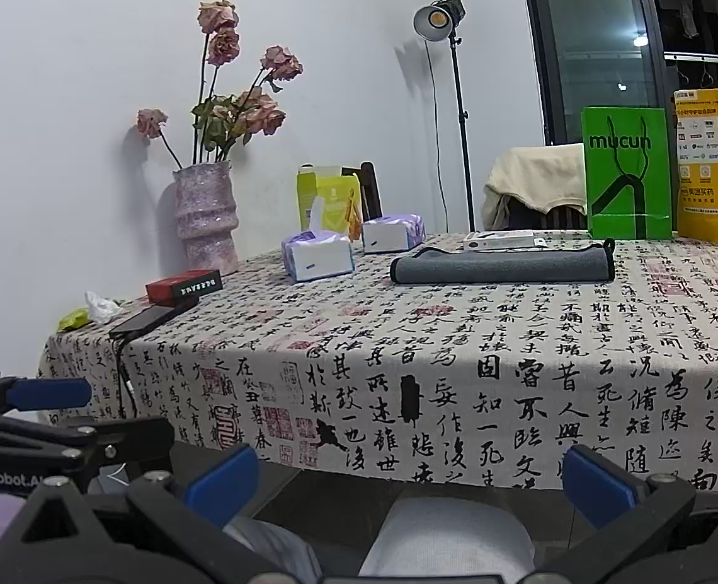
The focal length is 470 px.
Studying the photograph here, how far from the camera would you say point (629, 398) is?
0.957 ft

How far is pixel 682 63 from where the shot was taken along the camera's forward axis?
223.8cm

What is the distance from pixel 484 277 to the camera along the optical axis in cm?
57.3

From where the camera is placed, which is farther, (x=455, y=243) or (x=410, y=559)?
(x=455, y=243)

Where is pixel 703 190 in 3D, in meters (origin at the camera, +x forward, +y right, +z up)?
(0.706, 0.648, 0.214)

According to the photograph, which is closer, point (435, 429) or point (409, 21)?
point (435, 429)

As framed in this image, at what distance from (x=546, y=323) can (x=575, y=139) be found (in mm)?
2144

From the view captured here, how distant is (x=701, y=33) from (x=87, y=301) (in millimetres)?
3823

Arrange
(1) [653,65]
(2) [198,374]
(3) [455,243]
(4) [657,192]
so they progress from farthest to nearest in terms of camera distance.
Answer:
(1) [653,65]
(3) [455,243]
(4) [657,192]
(2) [198,374]

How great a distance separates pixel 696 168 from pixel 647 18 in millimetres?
1734

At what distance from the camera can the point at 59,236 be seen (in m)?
0.723

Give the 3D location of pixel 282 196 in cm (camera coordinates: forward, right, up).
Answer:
(132.2, -22.3, 27.5)

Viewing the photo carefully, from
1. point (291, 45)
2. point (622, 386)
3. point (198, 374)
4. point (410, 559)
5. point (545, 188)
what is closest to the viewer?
point (622, 386)

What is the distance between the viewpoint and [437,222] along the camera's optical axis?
2161mm

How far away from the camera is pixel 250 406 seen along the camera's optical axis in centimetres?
46.9

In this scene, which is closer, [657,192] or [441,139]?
[657,192]

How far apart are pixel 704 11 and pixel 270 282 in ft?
11.931

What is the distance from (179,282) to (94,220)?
0.248 m

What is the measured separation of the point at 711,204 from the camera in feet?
2.280

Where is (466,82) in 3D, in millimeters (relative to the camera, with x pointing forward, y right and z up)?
(2080, 493, 1031)

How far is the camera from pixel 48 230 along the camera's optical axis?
0.700 meters

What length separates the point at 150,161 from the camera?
907 millimetres

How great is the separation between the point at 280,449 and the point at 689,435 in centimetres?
37.9
